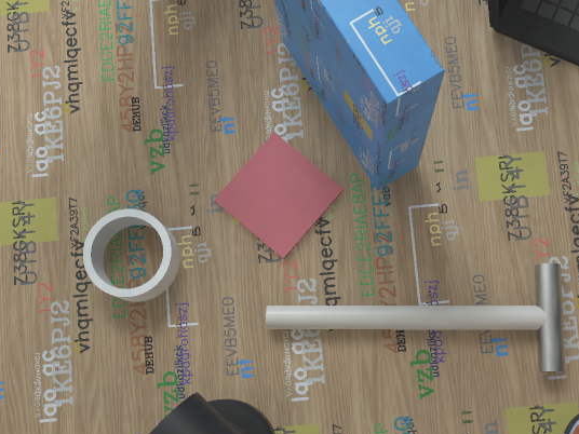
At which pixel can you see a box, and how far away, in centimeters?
(362, 65), 71.3 centimeters

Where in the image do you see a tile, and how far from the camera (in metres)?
(279, 195), 1.000 metres

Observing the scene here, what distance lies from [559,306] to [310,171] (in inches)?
11.66

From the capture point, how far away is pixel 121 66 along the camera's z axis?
1048 millimetres

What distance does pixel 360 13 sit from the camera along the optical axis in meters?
0.720

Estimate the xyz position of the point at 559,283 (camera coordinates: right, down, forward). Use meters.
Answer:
(0.277, 0.068, 0.945)

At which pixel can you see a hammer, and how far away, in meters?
[447,317], 0.944 meters

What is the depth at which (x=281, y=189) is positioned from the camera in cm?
100.1

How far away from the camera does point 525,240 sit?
97.9cm

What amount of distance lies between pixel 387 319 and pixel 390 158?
173 mm

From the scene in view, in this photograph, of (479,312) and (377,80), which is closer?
(377,80)

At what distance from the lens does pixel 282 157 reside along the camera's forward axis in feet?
3.307

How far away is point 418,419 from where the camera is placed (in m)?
0.952

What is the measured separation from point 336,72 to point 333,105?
0.403 ft

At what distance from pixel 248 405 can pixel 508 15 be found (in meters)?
0.506

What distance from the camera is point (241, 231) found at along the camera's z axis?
3.288 feet

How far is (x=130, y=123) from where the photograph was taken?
1.034 m

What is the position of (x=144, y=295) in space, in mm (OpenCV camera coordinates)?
(-151, 81, 960)
